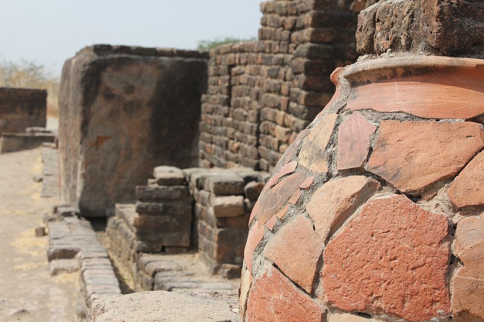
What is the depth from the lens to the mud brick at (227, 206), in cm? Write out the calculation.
Edge pixels: (211, 207), (244, 205)
Physical size across the line of sight ~ 26.7 cm
Size in the image = sqrt((244 - 211)**2 + (207 - 205)**2) = 33 px
Focal length ~ 660 px
Distance = focal length * physical size / size in the image = 660 * 26.7 / 33 = 534.0 cm
